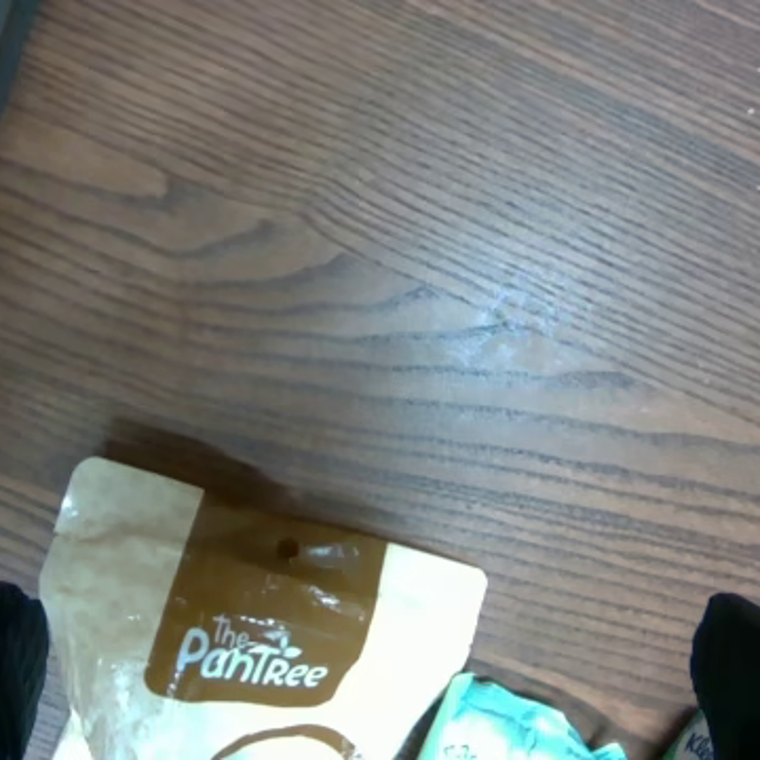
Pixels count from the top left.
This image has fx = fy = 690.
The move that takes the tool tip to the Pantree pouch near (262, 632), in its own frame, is 0.032 m to the left, 0.103 m down and 0.097 m forward.
